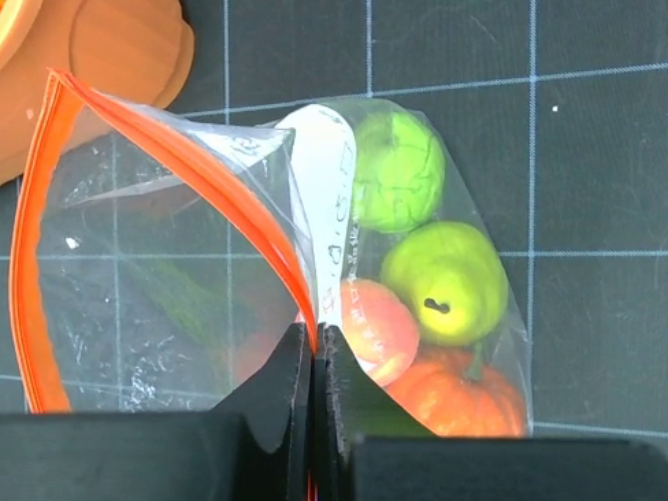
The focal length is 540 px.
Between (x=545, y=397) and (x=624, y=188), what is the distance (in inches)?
5.37

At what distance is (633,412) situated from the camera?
32.1 centimetres

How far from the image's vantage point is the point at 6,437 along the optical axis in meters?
0.033

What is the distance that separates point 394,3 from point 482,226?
0.525 ft

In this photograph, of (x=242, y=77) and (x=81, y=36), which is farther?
(x=242, y=77)

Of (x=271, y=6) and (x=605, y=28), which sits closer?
(x=605, y=28)

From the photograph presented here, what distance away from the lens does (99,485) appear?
31 millimetres

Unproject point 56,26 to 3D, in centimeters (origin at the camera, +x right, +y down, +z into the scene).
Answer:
(-14.3, -11.5, 27.6)

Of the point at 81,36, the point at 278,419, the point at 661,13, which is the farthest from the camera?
the point at 661,13

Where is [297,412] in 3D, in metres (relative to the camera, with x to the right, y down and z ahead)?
(-0.006, 0.028, 0.092)

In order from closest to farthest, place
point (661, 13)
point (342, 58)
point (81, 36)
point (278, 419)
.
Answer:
point (278, 419) < point (81, 36) < point (661, 13) < point (342, 58)

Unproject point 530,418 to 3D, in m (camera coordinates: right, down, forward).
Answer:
(0.125, 0.107, 0.338)

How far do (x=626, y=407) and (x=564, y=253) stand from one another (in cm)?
10.0

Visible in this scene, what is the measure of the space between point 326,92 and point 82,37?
0.157 m

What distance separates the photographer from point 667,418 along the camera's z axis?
31.5 centimetres

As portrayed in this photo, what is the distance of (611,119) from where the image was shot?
32.5 centimetres

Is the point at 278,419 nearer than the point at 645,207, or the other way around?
the point at 278,419

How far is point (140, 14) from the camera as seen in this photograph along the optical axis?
0.334m

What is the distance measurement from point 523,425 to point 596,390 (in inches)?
1.91

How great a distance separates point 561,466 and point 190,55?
422 mm

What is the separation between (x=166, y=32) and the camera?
0.364 m

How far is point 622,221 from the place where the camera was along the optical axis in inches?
12.71

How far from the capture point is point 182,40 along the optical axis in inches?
15.32
